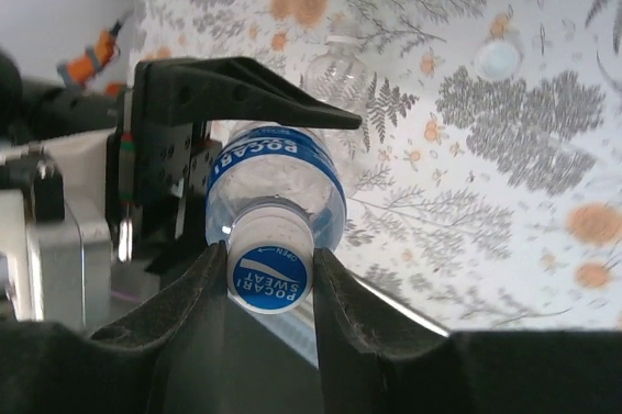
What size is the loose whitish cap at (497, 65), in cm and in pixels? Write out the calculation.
True span ≈ 3.2 cm
Opposite edges: (497, 40), (497, 80)
Span in the image = 80 - 40 = 40 px
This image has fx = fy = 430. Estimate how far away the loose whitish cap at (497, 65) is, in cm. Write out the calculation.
Depth = focal length * true span / span in the image = 430 * 3.2 / 40 = 34.4 cm
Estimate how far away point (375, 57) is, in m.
0.415
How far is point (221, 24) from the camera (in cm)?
55.8
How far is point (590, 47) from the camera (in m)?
0.301
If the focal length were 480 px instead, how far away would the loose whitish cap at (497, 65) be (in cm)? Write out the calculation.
Depth = focal length * true span / span in the image = 480 * 3.2 / 40 = 38.4 cm
